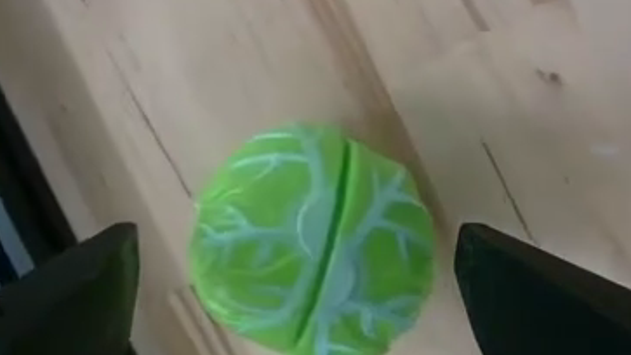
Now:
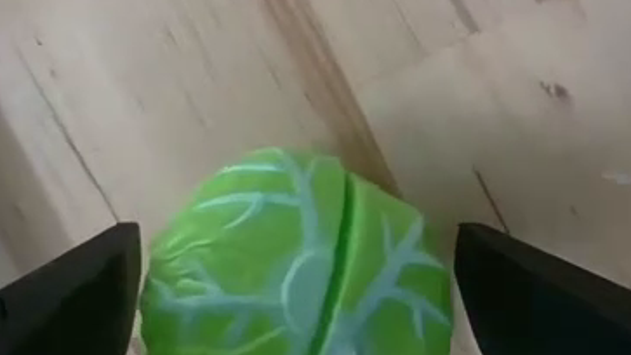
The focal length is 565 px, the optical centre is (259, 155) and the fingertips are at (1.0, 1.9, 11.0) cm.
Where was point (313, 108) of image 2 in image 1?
[350, 95]
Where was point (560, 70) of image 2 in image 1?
[555, 62]
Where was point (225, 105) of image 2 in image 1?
[275, 90]
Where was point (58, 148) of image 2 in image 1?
[137, 126]
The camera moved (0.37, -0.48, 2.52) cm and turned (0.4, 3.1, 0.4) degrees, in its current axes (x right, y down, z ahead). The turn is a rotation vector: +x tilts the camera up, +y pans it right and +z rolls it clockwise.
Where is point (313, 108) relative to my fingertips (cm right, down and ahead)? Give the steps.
Match in image 1: (350, 95)
Lens distortion: small
Corrected for the turn = (350, 95) rotated by (-0.4, -3.1, -0.4) degrees = (318, 99)
Disparity in y = 99 − 108 = -9 px, too small to triangulate
Depth ≈ 11.3 cm
Right of the camera = (x − centre x) × depth / focal length = (313 − 259) × 11.3 / 565 = 1.1 cm
Down from the camera = (y − centre y) × depth / focal length = (108 − 155) × 11.3 / 565 = -0.9 cm
Offset = (right, down, depth) − fingertips = (1.1, -0.9, 11.3) − (1.0, 1.9, 11.0) = (0.1, -2.8, 0.3) cm
Would closing now pinch that exact spot? no
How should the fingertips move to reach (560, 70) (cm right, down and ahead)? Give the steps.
Match in image 1: (555, 62)
Lens distortion: small
Corrected for the turn = (555, 62) rotated by (-0.4, -3.1, -0.4) degrees = (516, 67)
Disparity in x = 516 − 560 = -44 px
Pixels from centre = 516 − 259 = 257 px
Depth = (focal length × move right − pixels from centre × move ahead) / disparity = (565 × 0.37 − 257 × 2.52) / (-44) = (209.05 − 647.64) / (-44) = -438.59 / (-44) = 10.0 cm
Right of the camera = (x − centre x) × depth / focal length = (560 − 259) × 10.0 / 565 = 5.3 cm
Down from the camera = (y − centre y) × depth / focal length = (70 − 155) × 10.0 / 565 = -1.5 cm
Offset = (right, down, depth) − fingertips = (5.3, -1.5, 10.0) − (1.0, 1.9, 11.0) = (4.3, -3.4, -1.0) cm
Would closing now pinch that exact spot? no
